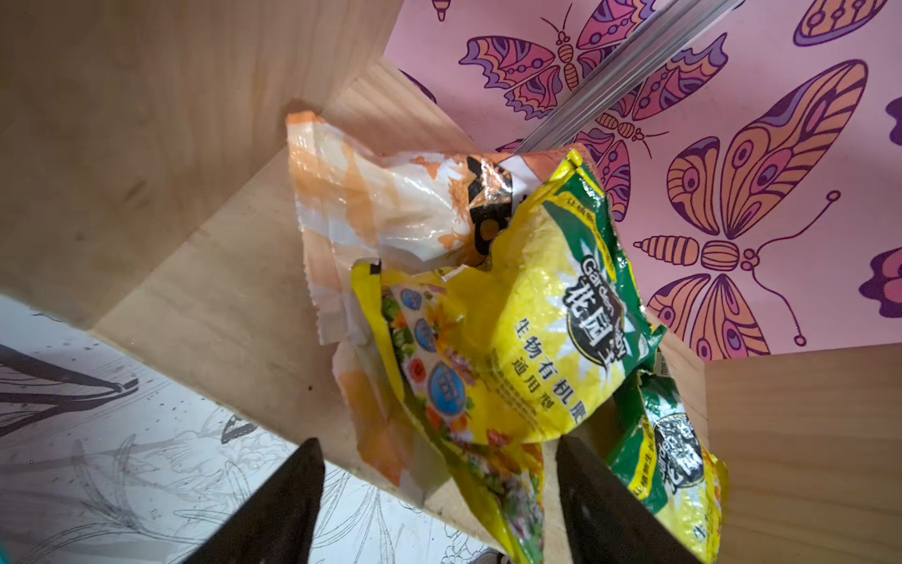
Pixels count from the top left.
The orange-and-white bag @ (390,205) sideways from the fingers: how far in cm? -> Left by 2.3 centimetres
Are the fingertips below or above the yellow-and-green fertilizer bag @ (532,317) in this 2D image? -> Below
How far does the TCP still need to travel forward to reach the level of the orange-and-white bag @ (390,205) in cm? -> Approx. 6.6 centimetres
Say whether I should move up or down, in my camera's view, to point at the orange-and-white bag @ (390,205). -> Up
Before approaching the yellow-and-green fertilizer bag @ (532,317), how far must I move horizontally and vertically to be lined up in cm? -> Right by 3.2 centimetres, up by 2.3 centimetres
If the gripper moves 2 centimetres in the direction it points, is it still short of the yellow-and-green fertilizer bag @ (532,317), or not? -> Yes
